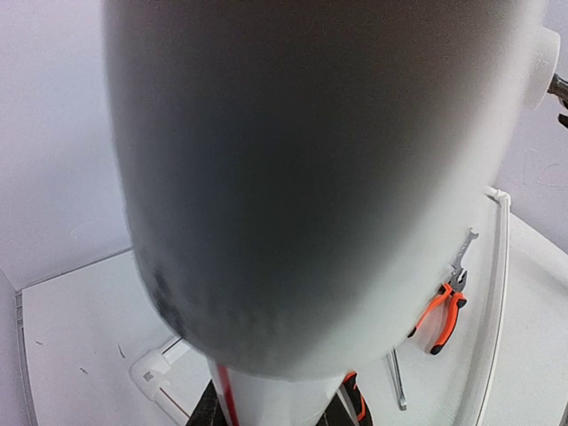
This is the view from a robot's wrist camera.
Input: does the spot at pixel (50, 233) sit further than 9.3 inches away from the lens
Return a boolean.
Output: True
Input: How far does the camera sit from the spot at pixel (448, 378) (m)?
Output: About 0.326 meters.
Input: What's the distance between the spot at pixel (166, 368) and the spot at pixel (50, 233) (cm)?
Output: About 30.5 centimeters.
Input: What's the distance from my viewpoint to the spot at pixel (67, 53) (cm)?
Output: About 29.6 centimeters.
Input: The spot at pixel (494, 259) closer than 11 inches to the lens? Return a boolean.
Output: False
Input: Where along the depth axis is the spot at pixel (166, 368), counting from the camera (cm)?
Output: About 33.0 centimeters.
